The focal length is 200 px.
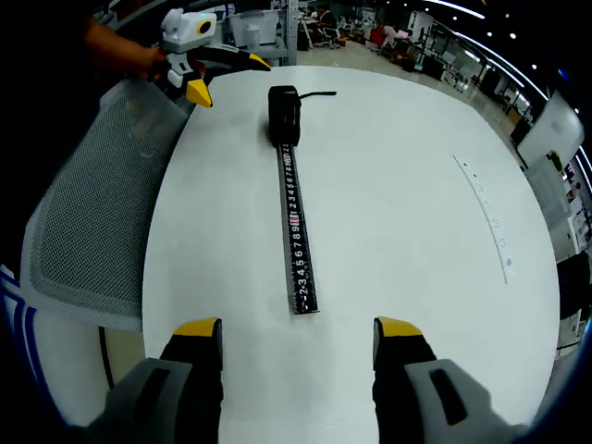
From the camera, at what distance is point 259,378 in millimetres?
154

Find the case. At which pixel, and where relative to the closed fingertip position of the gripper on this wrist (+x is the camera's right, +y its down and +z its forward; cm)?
(284, 110), offset (-2.3, -22.5, 10.8)

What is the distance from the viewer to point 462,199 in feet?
0.847

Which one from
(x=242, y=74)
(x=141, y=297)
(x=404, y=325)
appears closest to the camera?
(x=404, y=325)

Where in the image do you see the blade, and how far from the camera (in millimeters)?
[293,222], 217 millimeters

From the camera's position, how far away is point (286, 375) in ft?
0.515

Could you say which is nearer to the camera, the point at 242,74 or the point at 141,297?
the point at 141,297

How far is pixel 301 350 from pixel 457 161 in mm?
457

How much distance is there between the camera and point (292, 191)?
0.236m

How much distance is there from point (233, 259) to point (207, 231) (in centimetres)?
5.1

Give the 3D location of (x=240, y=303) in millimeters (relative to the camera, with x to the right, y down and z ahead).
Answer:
(-61, 78, 187)

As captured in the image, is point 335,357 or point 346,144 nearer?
point 335,357

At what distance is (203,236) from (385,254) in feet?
0.720

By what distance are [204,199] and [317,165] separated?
16.4 cm

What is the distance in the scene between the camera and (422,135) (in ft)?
1.071

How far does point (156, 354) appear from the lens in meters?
0.150

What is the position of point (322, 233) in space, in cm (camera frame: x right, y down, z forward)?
(2.7, 0.5, 22.4)

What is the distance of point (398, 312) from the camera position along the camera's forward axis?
0.185 metres

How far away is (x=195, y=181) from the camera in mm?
254
